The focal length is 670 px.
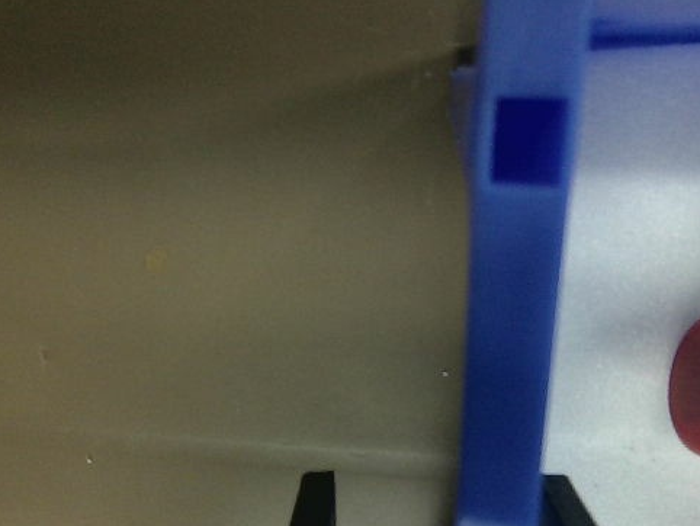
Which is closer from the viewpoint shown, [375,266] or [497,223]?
[497,223]

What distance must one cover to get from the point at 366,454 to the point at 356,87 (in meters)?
0.131

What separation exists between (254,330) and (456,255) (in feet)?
0.250

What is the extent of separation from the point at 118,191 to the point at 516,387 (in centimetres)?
17.9

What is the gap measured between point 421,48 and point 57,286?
151 mm

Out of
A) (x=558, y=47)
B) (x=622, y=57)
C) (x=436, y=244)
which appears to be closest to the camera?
(x=558, y=47)

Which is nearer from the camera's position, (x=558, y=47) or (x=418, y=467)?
(x=558, y=47)

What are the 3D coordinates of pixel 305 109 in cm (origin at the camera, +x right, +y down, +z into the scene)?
(-1.4, -4.9, 21.8)

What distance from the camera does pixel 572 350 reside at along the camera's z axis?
0.207m

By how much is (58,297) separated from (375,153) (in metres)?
0.126

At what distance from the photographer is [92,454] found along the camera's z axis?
0.262 m

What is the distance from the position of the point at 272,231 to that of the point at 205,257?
0.026 metres

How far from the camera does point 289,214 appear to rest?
0.227 metres

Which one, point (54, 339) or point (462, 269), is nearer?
point (462, 269)

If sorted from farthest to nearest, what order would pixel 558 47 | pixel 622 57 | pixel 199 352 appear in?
pixel 199 352, pixel 622 57, pixel 558 47

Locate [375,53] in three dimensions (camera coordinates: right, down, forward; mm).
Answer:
(8, -65, 211)

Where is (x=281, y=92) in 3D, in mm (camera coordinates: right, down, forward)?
(-22, -54, 217)

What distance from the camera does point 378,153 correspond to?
0.218 m

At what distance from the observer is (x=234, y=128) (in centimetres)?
22.2

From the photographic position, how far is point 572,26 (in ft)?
0.251

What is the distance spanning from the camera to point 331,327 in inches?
9.30

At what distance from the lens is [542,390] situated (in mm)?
89

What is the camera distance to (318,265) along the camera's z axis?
23.1 centimetres
